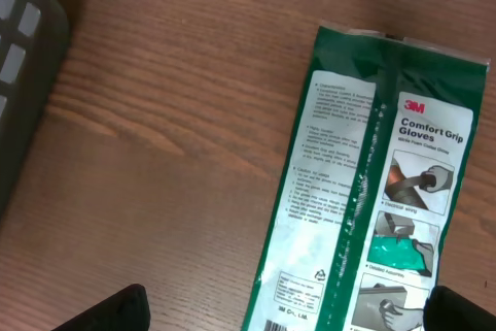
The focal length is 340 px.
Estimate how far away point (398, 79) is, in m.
0.26
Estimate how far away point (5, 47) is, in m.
0.22
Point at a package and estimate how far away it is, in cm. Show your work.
Position in the image: (391, 101)
Edges: (278, 194), (445, 233)
Span in pixels = √((445 − 278)² + (233 − 194)²) = 171 px
Actual span ≈ 12.9 cm
Distance = focal length × actual span ÷ span in pixels = 340 × 12.9 ÷ 171 = 25.6 cm
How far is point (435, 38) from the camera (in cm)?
27.1
